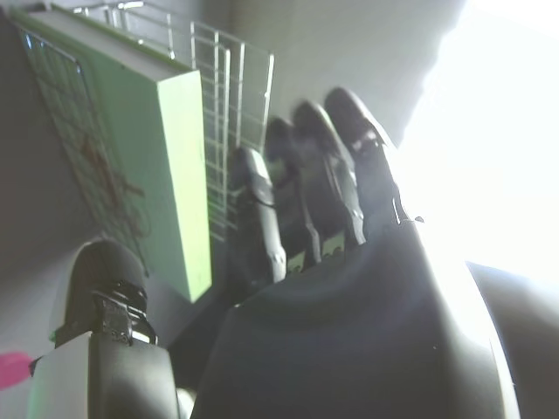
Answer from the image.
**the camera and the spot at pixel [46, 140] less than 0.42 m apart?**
Yes

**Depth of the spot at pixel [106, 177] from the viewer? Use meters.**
0.247 m

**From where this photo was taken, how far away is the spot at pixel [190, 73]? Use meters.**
0.160 m

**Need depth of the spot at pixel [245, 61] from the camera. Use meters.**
0.413 m

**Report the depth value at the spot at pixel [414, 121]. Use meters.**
0.386 m

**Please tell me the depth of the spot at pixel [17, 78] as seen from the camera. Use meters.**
0.211 m

